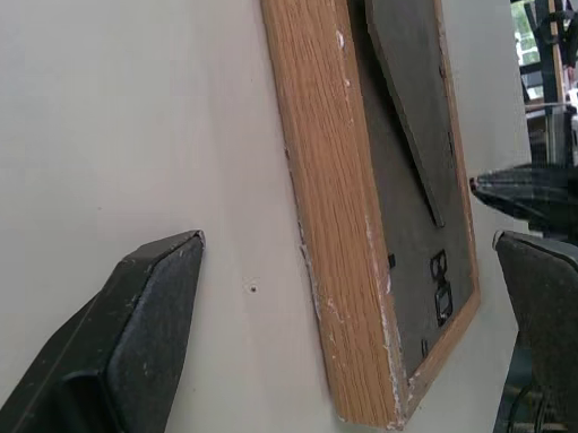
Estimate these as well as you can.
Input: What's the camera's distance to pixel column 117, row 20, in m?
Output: roughly 0.09 metres
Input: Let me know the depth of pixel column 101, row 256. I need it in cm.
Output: roughly 9 centimetres
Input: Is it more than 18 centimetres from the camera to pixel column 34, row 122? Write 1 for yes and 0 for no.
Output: 0
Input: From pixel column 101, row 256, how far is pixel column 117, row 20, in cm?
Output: roughly 5 centimetres
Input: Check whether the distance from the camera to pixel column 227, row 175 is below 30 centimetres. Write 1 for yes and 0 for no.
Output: 1
